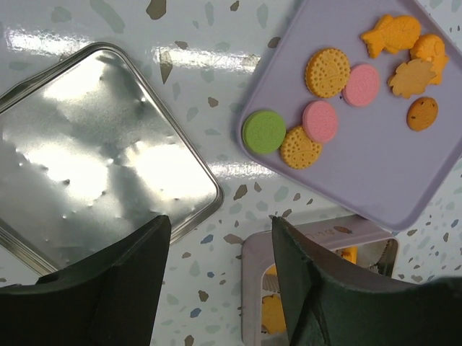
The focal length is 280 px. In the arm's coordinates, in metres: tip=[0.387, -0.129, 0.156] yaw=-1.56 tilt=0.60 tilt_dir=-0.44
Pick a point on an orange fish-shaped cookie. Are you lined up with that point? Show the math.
Orange fish-shaped cookie: pixel (397, 34)
Where the gripper would land if lowered vertically: (185, 158)
Gap right in the picture ≈ 0.218 m
Gap up in the picture ≈ 0.120 m
Picture right, in the arm's axes = (cos(yaw), sin(yaw)) = (cos(-1.56), sin(-1.56)) = (0.011, -1.000)
Picture up, in the arm's axes = (-sin(yaw), cos(yaw)) = (1.000, 0.011)
Move = gap right × picture right + gap up × picture up = 0.218 × (0.011, -1.000) + 0.120 × (1.000, 0.011) = (0.122, -0.217) m
Target = tip + move = (0.387, -0.129) + (0.122, -0.217) = (0.509, -0.346) m
Length of the move = √(0.122² + (-0.217)²) = 0.249 m
Lined up (within 0.02 m)? 0.249 ≥ 0.02, so no
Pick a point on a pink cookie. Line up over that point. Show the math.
Pink cookie: pixel (320, 115)
Where the gripper would land if lowered vertically: (185, 158)
Gap right in the picture ≈ 0.138 m
Gap up in the picture ≈ 0.040 m
Picture right, in the arm's axes = (cos(yaw), sin(yaw)) = (cos(-1.56), sin(-1.56)) = (0.011, -1.000)
Picture up, in the arm's axes = (-sin(yaw), cos(yaw)) = (1.000, 0.011)
Move = gap right × picture right + gap up × picture up = 0.138 × (0.011, -1.000) + 0.040 × (1.000, 0.011) = (0.042, -0.138) m
Target = tip + move = (0.387, -0.129) + (0.042, -0.138) = (0.429, -0.267) m
Length of the move = √(0.042² + (-0.138)²) = 0.144 m
Already lined up (within 0.02 m)? 0.144 ≥ 0.02, so no
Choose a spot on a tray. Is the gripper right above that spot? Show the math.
Tray: pixel (382, 169)
Where the gripper would land if lowered vertically: (185, 158)
Gap right in the picture ≈ 0.249 m
Gap up in the picture ≈ -0.033 m
Picture right, in the arm's axes = (cos(yaw), sin(yaw)) = (cos(-1.56), sin(-1.56)) = (0.011, -1.000)
Picture up, in the arm's axes = (-sin(yaw), cos(yaw)) = (1.000, 0.011)
Move = gap right × picture right + gap up × picture up = 0.249 × (0.011, -1.000) + (-0.033) × (1.000, 0.011) = (-0.030, -0.249) m
Target = tip + move = (0.387, -0.129) + (-0.030, -0.249) = (0.357, -0.378) m
Length of the move = √((-0.030)² + (-0.249)²) = 0.251 m
Lined up (within 0.02 m)? 0.251 ≥ 0.02, so no
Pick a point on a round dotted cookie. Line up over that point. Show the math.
Round dotted cookie: pixel (328, 68)
Where the gripper would land if lowered vertically: (185, 158)
Gap right in the picture ≈ 0.143 m
Gap up in the picture ≈ 0.084 m
Picture right, in the arm's axes = (cos(yaw), sin(yaw)) = (cos(-1.56), sin(-1.56)) = (0.011, -1.000)
Picture up, in the arm's axes = (-sin(yaw), cos(yaw)) = (1.000, 0.011)
Move = gap right × picture right + gap up × picture up = 0.143 × (0.011, -1.000) + 0.084 × (1.000, 0.011) = (0.086, -0.142) m
Target = tip + move = (0.387, -0.129) + (0.086, -0.142) = (0.473, -0.271) m
Length of the move = √(0.086² + (-0.142)²) = 0.166 m
Already lined up (within 0.02 m)? 0.166 ≥ 0.02, so no
